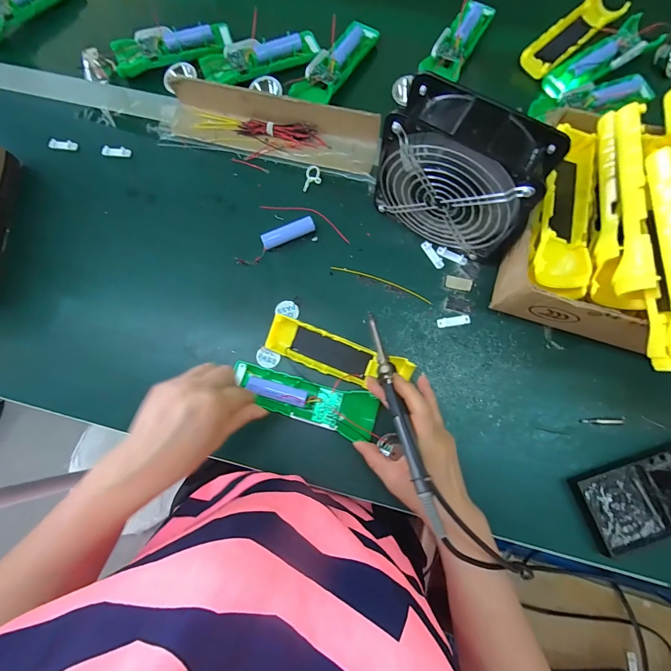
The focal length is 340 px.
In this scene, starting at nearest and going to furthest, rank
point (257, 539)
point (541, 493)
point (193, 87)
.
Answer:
point (257, 539), point (541, 493), point (193, 87)

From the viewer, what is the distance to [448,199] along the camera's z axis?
33.8 cm

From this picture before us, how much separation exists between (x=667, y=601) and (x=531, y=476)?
310 mm

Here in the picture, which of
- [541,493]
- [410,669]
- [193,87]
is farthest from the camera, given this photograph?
[193,87]

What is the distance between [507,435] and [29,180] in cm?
68.3

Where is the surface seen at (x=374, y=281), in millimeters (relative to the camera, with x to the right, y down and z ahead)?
(48, -66, 414)

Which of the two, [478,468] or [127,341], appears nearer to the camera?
[478,468]

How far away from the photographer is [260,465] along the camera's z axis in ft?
1.416

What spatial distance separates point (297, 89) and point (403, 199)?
235 millimetres

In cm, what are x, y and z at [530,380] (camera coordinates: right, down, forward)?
(21.9, 5.0, 38.2)

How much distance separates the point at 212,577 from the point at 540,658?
285 mm

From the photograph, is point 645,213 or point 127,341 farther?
point 127,341

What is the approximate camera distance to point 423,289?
40.9cm

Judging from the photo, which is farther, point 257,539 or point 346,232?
point 346,232

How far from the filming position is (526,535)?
363mm

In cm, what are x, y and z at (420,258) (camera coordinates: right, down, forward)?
(10.4, -9.4, 41.7)

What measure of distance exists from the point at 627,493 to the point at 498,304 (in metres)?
0.233

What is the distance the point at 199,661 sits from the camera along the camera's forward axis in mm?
156

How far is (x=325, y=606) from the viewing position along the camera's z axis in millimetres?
195

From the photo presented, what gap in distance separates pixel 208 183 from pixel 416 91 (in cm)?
28.1

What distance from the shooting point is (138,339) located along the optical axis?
43.7cm

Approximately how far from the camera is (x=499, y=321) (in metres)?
0.398

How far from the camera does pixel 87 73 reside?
0.507 m
